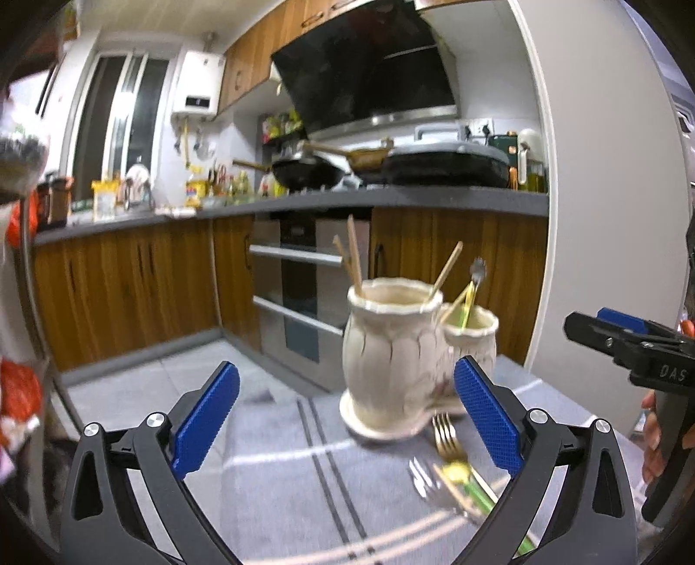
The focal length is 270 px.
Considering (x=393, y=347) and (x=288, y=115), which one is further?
(x=288, y=115)

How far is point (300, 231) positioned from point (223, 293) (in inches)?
30.37

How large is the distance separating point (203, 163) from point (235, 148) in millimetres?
280

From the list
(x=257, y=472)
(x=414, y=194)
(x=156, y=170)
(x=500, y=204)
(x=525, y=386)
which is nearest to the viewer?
(x=257, y=472)

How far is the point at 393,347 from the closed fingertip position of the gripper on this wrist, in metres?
0.085

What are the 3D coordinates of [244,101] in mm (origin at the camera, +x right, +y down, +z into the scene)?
(-672, -1216, 1348)

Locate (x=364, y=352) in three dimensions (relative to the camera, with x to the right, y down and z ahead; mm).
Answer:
(14, 53, 217)

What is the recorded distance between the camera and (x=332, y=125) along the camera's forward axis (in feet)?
4.206

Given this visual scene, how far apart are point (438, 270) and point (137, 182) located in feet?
5.617

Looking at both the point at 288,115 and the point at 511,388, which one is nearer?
the point at 511,388

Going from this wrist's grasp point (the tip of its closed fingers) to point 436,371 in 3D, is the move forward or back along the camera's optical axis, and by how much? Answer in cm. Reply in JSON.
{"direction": "forward", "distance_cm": 9.2}

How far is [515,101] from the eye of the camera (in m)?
0.736

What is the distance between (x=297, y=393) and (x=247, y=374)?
0.303 m

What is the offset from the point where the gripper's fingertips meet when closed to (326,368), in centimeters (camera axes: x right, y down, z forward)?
(-7.2, 25.0, 77.7)

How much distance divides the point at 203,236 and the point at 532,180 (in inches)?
57.97

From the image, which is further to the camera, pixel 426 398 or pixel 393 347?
pixel 426 398

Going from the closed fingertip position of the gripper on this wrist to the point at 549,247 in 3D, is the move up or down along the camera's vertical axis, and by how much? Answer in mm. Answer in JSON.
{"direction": "up", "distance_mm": 98}

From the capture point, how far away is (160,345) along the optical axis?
118.9 centimetres

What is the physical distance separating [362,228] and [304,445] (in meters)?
0.563

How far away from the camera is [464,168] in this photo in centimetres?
48.0

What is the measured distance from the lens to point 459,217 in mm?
523

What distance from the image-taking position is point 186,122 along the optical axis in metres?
1.418

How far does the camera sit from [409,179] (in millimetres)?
565

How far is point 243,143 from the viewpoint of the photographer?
5.388ft

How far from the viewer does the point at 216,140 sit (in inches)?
65.18

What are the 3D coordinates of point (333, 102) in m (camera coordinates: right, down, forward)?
(-0.073, -0.957, 1.150)

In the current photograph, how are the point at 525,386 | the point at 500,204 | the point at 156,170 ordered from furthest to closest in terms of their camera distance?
the point at 156,170 → the point at 500,204 → the point at 525,386
